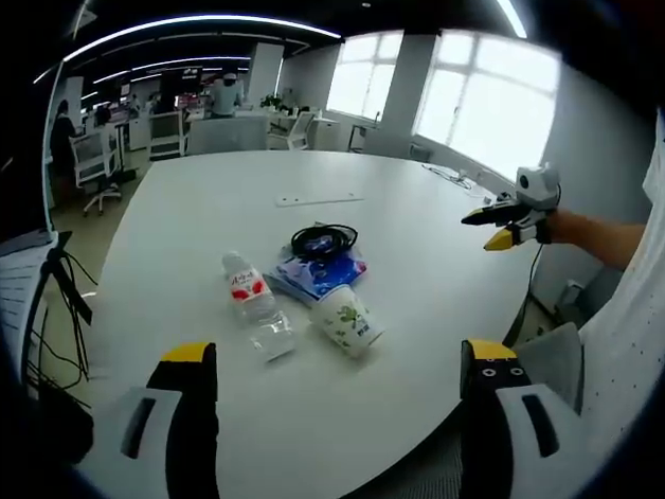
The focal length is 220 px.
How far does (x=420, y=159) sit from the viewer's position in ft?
8.018

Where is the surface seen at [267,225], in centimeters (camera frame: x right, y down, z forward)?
(-14.7, -5.5, 48.8)

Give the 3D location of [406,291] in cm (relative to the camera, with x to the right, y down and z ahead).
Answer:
(13.8, 8.0, 39.9)

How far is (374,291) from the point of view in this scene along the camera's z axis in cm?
38.5

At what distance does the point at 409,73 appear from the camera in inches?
90.95

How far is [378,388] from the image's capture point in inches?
9.53

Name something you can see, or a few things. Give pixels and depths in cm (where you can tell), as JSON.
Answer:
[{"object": "paper cup", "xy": [348, 321], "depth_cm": 26.0}, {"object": "clear water bottle", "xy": [256, 302]}, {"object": "white tabletop", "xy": [343, 417], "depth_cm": 20.5}, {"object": "thin strip", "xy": [320, 200], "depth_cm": 64.0}, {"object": "blue packet", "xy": [320, 273], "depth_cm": 35.8}]

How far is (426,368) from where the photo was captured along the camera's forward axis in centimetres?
27.2

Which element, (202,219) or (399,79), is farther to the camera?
(399,79)

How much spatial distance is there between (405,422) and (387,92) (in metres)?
3.871

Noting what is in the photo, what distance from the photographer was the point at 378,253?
481mm

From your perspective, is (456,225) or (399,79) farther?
(399,79)

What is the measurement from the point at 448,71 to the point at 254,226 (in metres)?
3.124

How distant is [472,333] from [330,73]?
17.065ft

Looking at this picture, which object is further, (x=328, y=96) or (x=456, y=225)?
(x=328, y=96)

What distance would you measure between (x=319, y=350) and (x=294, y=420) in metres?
0.103

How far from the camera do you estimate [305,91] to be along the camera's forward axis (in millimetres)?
4552

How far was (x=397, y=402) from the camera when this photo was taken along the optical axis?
22.7cm
